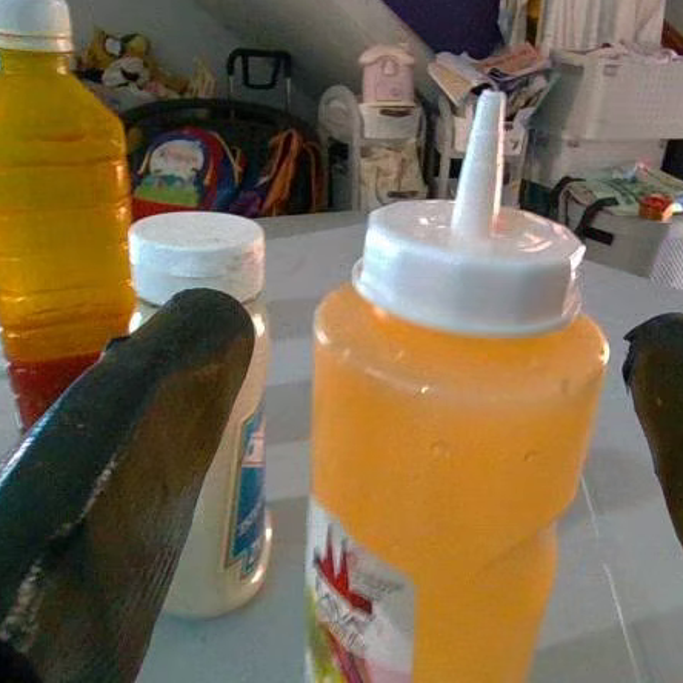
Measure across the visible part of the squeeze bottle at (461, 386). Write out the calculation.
Actual size ≈ 5.4 cm
Edges: (314, 381), (598, 392)
Size in the image = √((598 - 314)² + (392 - 381)²) = 284 px
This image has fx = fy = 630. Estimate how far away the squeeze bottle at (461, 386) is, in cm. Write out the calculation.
Depth = focal length × actual size / size in the image = 630 × 5.4 / 284 = 12.0 cm
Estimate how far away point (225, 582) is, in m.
0.225
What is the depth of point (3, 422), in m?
0.325
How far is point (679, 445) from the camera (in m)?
0.087
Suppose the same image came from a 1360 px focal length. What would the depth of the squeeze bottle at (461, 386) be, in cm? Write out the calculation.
Depth = focal length × actual size / size in the image = 1360 × 5.4 / 284 = 25.9 cm
